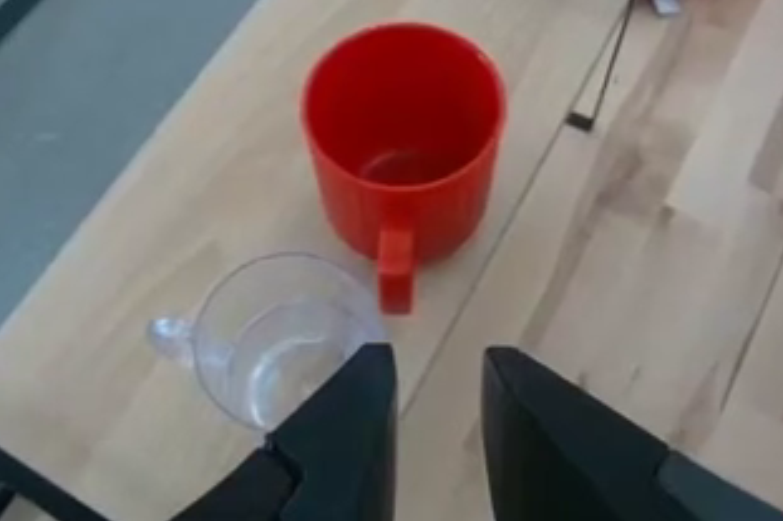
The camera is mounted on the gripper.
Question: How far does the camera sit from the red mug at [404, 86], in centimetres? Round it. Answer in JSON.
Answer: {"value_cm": 39}

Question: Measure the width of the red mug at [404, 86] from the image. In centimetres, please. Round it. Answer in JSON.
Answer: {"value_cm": 8}

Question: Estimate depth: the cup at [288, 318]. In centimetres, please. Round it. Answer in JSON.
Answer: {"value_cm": 39}

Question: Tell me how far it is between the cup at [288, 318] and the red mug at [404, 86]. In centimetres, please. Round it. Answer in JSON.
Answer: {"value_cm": 12}

